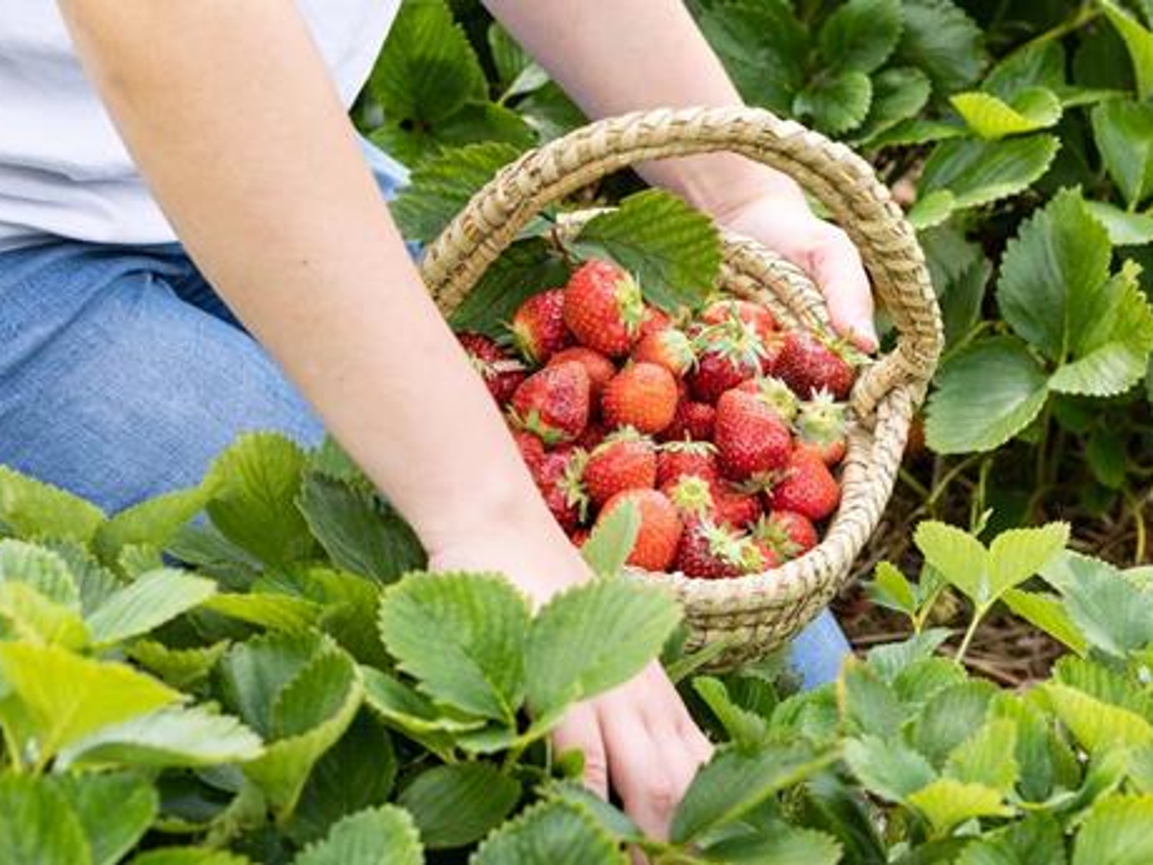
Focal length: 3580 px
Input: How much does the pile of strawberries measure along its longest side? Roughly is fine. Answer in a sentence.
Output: The actual length of the pile of strawberries is close to 20 cm.
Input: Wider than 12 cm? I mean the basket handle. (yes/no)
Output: Yes
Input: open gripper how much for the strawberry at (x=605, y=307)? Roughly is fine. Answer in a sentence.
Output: Measured across, the strawberry at (x=605, y=307) comes to 4 cm.
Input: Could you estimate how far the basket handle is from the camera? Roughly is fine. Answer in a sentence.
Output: In this image, the depth of the basket handle is roughly 162 cm.
